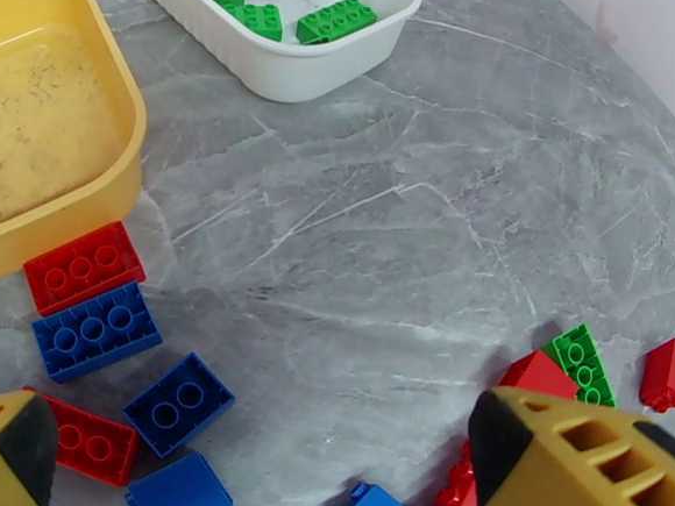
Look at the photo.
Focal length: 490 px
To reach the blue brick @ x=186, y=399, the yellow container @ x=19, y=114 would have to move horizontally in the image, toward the right.
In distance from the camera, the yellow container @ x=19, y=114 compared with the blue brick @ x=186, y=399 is farther.
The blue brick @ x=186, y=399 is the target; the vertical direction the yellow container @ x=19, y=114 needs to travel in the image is down.
